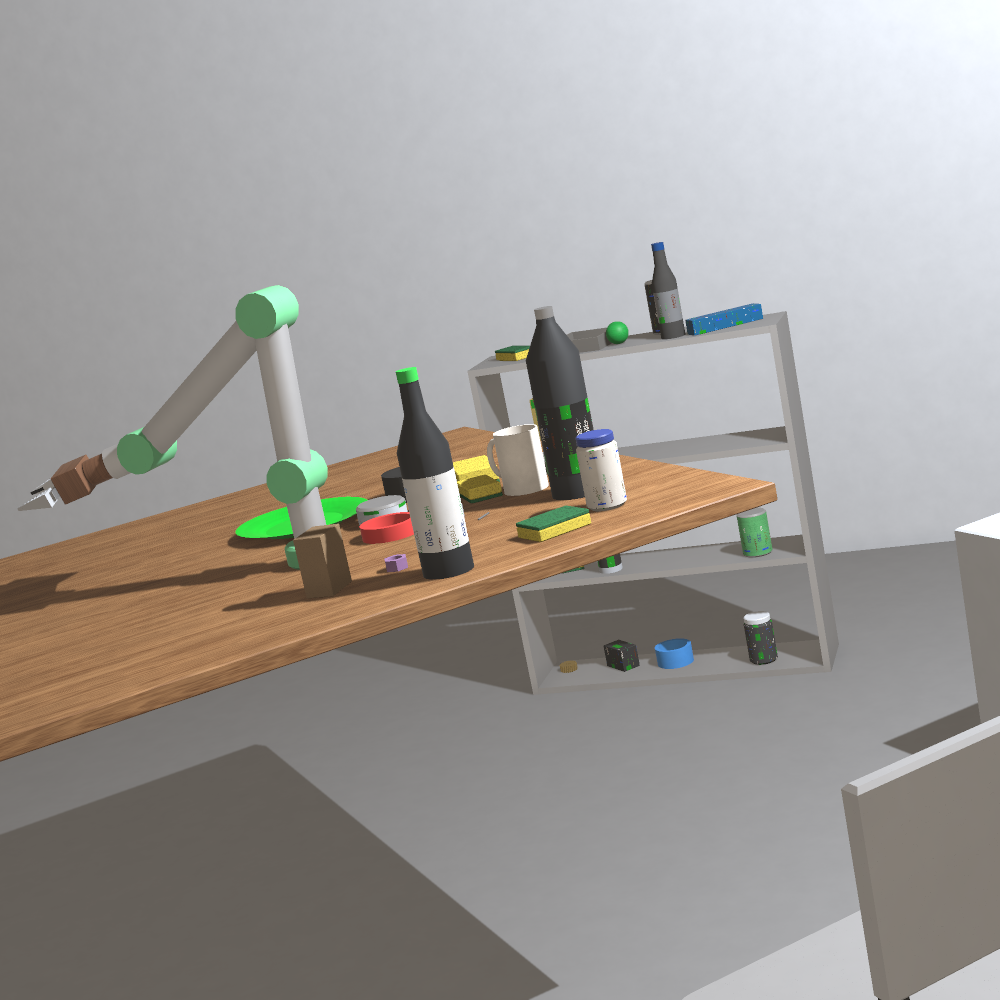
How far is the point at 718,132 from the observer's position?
4.675 metres

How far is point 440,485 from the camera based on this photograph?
2260mm

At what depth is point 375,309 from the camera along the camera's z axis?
5.143 meters

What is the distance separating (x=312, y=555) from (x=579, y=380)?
55.3 cm

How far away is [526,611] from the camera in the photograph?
13.769 ft

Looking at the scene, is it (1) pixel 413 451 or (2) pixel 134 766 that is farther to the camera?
(2) pixel 134 766

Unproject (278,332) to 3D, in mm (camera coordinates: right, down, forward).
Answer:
(-337, -255, 2432)

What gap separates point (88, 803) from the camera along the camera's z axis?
4096 millimetres

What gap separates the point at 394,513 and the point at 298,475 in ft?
0.781

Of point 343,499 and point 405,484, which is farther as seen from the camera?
point 343,499

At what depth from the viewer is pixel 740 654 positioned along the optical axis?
416.3cm

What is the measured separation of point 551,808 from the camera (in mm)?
3508

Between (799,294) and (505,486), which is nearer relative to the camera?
(505,486)

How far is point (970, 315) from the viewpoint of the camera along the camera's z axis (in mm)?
4608

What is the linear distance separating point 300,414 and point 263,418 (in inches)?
115.70

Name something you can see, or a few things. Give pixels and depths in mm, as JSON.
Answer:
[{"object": "sponge", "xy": [479, 488], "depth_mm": 2715}]

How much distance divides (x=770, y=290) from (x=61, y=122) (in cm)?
240.3

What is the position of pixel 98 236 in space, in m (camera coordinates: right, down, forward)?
(-1.349, -0.885, 5.363)
